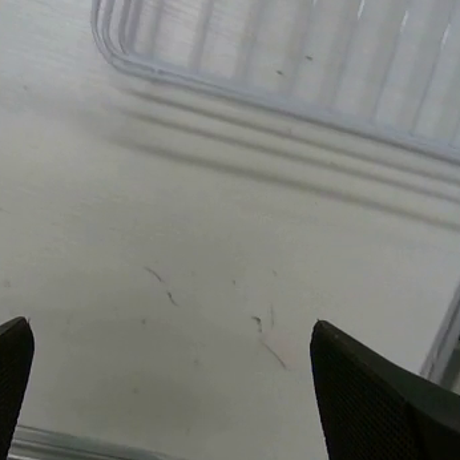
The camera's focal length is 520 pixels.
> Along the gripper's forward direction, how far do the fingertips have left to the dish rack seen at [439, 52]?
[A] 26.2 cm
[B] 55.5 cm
A
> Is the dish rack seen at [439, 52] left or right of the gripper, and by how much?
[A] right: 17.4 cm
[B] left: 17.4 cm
A
